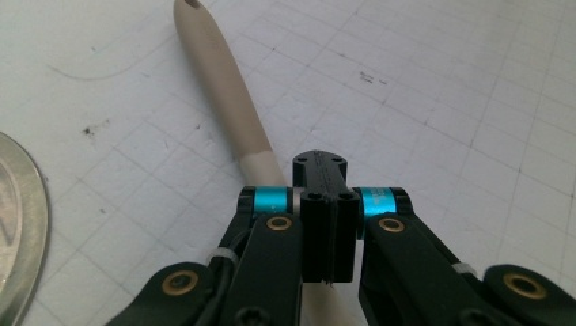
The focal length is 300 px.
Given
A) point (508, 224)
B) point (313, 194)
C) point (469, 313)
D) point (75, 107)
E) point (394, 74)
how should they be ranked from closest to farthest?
point (469, 313) < point (313, 194) < point (508, 224) < point (75, 107) < point (394, 74)

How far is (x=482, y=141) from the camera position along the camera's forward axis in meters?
0.148

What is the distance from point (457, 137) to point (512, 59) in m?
0.079

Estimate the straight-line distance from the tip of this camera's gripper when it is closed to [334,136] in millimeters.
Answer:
41

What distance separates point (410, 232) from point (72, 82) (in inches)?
7.02

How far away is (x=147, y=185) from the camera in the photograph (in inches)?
5.11

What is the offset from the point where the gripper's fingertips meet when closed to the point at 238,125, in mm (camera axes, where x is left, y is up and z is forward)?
(32, 24, 21)

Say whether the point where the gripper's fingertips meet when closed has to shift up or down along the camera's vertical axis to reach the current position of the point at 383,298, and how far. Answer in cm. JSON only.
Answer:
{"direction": "down", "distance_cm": 2.2}

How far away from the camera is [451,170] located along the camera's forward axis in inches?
5.49

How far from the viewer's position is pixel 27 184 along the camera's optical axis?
4.93 inches

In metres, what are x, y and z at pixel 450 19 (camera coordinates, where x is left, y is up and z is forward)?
(-0.108, 0.095, 0.194)

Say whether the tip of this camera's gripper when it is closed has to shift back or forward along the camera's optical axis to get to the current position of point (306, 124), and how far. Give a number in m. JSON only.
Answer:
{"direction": "forward", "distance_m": 0.035}

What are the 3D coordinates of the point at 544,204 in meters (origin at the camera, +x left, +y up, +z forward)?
(-0.116, -0.019, 0.133)

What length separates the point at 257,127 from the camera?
5.41 inches

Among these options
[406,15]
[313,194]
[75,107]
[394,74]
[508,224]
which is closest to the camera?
[313,194]

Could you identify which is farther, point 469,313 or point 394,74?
point 394,74

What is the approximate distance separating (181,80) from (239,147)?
59 mm

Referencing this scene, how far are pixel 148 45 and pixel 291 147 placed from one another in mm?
107

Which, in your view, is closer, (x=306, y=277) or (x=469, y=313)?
(x=469, y=313)

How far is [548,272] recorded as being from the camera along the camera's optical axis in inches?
4.68

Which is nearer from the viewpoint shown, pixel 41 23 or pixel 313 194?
pixel 313 194

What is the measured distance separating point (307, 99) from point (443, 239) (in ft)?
0.301

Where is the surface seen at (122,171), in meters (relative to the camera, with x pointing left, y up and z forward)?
(0.075, -0.004, 0.132)

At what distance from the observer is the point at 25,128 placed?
0.141 m

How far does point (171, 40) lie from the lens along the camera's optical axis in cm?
17.4

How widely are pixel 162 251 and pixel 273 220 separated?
71mm

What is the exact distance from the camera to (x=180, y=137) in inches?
5.59
